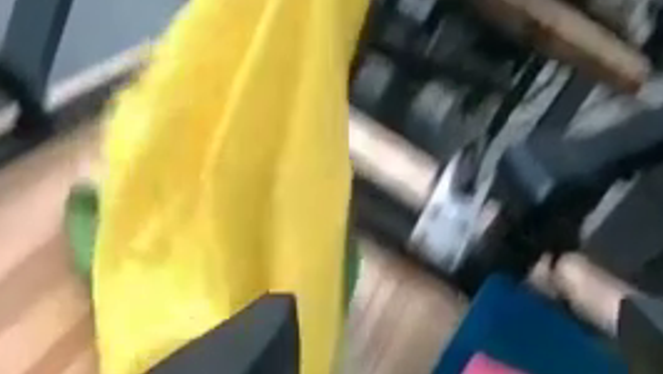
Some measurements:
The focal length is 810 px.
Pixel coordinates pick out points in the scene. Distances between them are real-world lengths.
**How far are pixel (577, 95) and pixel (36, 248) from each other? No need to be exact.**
approx. 141 cm

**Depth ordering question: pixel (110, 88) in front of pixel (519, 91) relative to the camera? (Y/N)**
Y

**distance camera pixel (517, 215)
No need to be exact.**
approx. 68 cm

